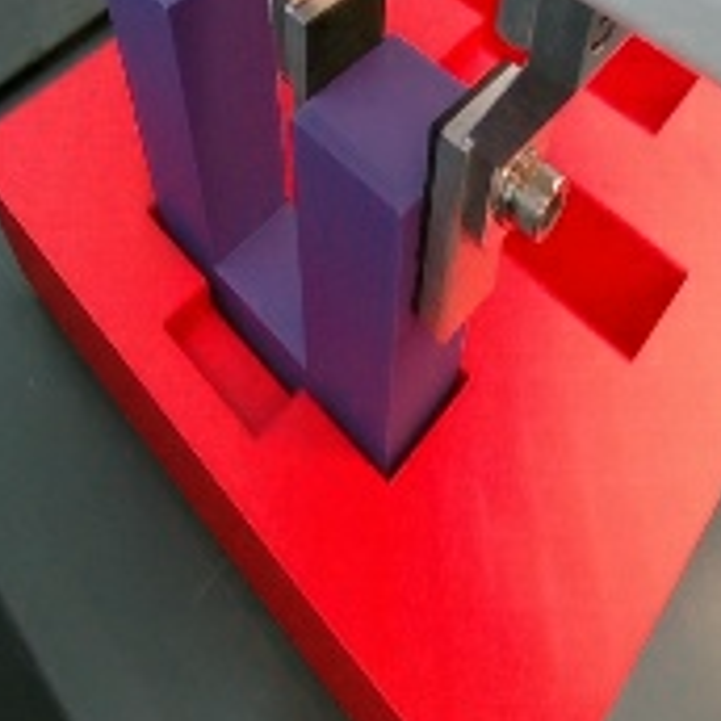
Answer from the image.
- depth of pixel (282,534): 0.161 metres
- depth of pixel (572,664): 0.148 metres
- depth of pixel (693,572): 0.213 metres
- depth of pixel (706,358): 0.185 metres
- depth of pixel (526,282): 0.196 metres
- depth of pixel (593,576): 0.157 metres
